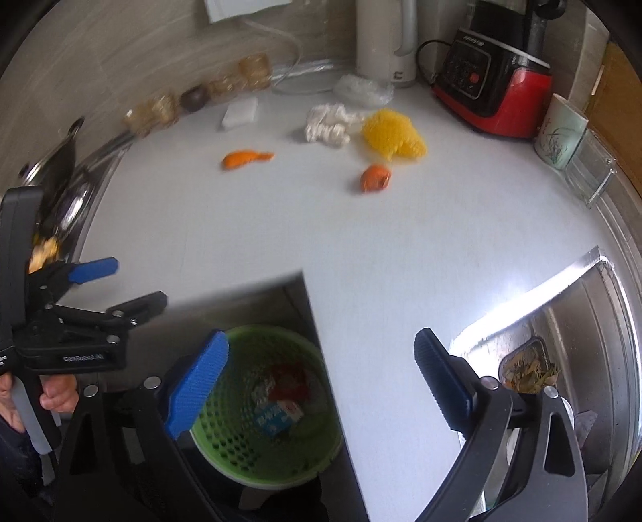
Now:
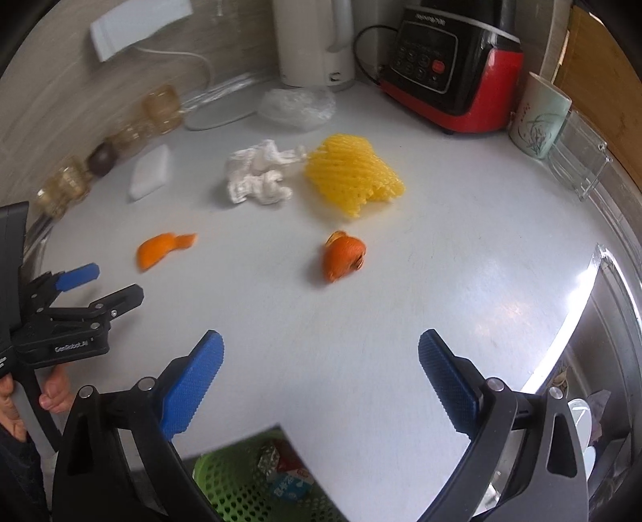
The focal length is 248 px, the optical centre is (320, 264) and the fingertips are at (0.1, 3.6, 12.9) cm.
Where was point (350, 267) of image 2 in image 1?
[378, 184]
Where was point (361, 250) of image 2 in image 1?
[387, 174]
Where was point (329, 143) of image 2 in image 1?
[381, 113]
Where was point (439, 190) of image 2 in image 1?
[456, 162]
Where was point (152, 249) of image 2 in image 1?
[237, 158]
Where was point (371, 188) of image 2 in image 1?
[401, 141]
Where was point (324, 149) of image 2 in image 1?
[376, 117]
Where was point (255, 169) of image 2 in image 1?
[327, 122]
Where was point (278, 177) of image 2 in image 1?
[342, 130]
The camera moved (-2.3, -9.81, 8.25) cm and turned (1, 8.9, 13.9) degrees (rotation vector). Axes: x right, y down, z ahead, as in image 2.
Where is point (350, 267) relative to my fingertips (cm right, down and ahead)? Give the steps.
Same point in image 1: (378, 184)
Lens distortion: too large to triangulate
Depth by eye: about 19.4 cm
Right of the camera = (x - centre x) * depth / focal length = (350 - 320) * 19.4 / 248 = 2.3 cm
Down from the camera = (y - centre y) * depth / focal length = (267 - 264) * 19.4 / 248 = 0.2 cm
Offset = (right, down, depth) - fingertips = (2.3, 0.2, 19.4) - (0.1, 3.6, 12.9) = (2.2, -3.4, 6.5) cm
Between the fingers? no
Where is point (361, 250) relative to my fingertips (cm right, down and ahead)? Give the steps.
Same point in image 1: (387, 174)
Lens distortion: too large to triangulate
Depth by eye: about 18.8 cm
Right of the camera = (x - centre x) * depth / focal length = (361 - 320) * 18.8 / 248 = 3.1 cm
Down from the camera = (y - centre y) * depth / focal length = (250 - 264) * 18.8 / 248 = -1.1 cm
Offset = (right, down, depth) - fingertips = (3.1, -1.1, 18.8) - (0.1, 3.6, 12.9) = (3.0, -4.7, 5.9) cm
Between the fingers? no
